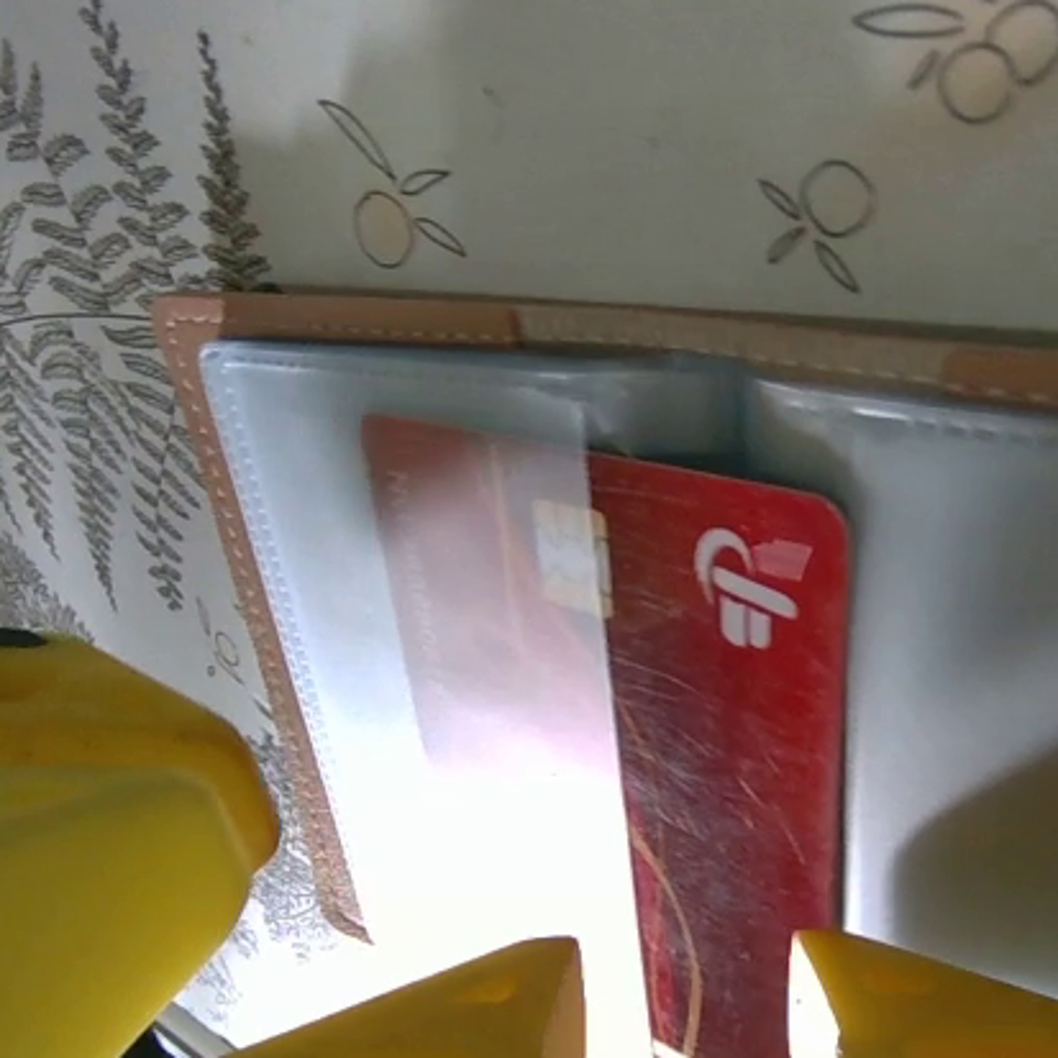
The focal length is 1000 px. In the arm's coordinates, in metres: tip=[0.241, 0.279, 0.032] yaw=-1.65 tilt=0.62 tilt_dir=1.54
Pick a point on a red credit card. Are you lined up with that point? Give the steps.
Red credit card: at (731, 759)
Where the gripper would land if it went straight down: (748, 914)
Gap right in the picture ~ -0.002 m
Gap up in the picture ~ 0.019 m
Picture right, in the arm's axes = (cos(yaw), sin(yaw)) = (cos(-1.65), sin(-1.65)) = (-0.079, -0.997)
Picture up, in the arm's axes = (-sin(yaw), cos(yaw)) = (0.997, -0.079)
Move = gap right * picture right + gap up * picture up = -0.002 * (-0.079, -0.997) + 0.019 * (0.997, -0.079) = (0.019, 0.000) m
Target = tip + move = (0.241, 0.279) + (0.019, 0.000) = (0.260, 0.279) m
Length of the move = sqrt(0.019**2 + 0.000**2) = 0.019 m
Lined up (within 0.02 m)? 0.019 < 0.02, so yes
